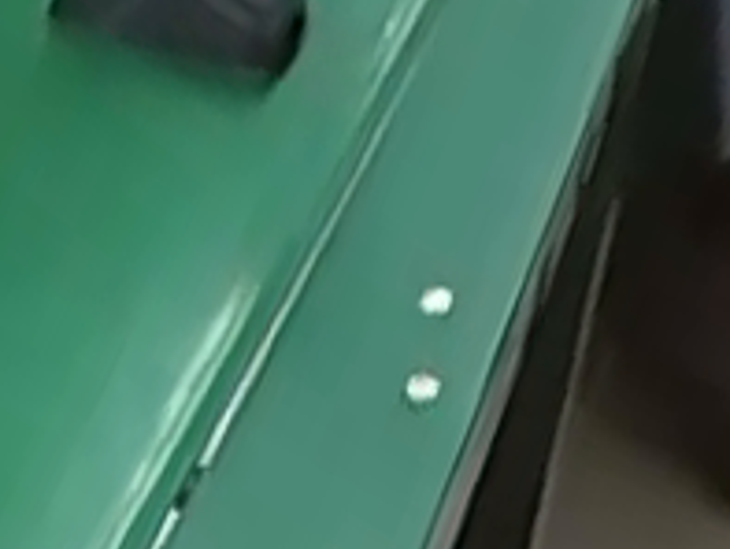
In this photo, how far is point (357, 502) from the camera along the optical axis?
1.741ft

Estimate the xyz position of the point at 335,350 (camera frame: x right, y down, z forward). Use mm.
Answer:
(-7, 18, 538)

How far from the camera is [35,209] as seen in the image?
1.314 m

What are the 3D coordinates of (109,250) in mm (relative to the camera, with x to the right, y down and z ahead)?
(-151, -14, 1324)

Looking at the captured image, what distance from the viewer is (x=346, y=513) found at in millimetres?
531

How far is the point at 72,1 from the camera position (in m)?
0.634

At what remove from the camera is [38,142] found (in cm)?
128.5

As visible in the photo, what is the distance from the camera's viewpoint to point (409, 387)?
520mm

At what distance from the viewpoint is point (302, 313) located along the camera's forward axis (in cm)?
53.8

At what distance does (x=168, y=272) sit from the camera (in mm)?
1325

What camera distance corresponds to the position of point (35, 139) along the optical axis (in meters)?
1.284
